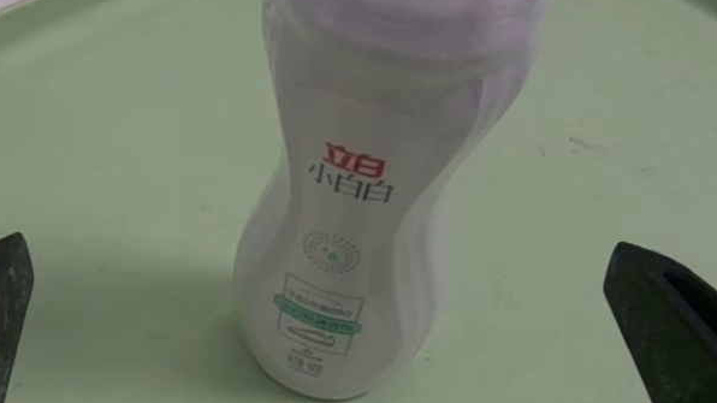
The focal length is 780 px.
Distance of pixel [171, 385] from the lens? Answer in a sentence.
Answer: The estimated depth of pixel [171, 385] from the camera is 188 mm.
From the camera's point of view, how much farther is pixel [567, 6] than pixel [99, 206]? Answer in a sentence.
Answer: The front-to-back separation from pixel [99, 206] back to pixel [567, 6] is 102 mm.
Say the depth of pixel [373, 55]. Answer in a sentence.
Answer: The depth of pixel [373, 55] is 109 mm.
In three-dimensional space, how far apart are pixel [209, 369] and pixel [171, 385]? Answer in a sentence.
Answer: The distance from pixel [209, 369] to pixel [171, 385] is 11 mm.
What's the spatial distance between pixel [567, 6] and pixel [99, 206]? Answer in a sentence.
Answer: A straight line from pixel [567, 6] to pixel [99, 206] would be 200 mm long.
